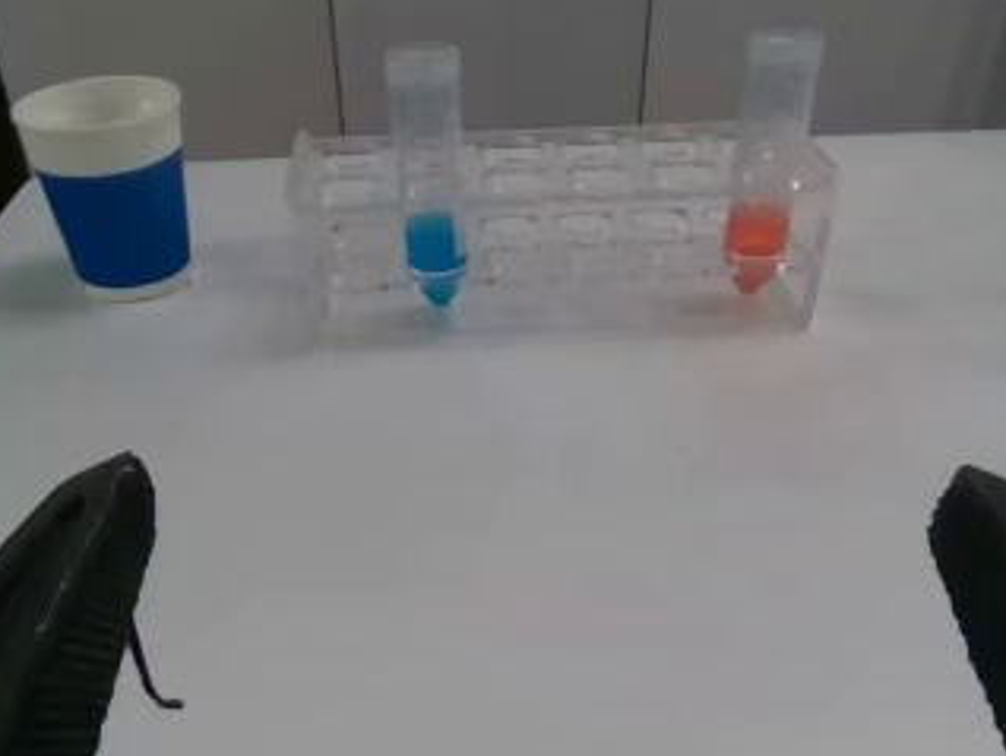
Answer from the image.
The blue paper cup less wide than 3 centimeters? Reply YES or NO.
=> NO.
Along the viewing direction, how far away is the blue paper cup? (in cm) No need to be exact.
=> 50
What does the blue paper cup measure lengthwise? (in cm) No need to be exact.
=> 11
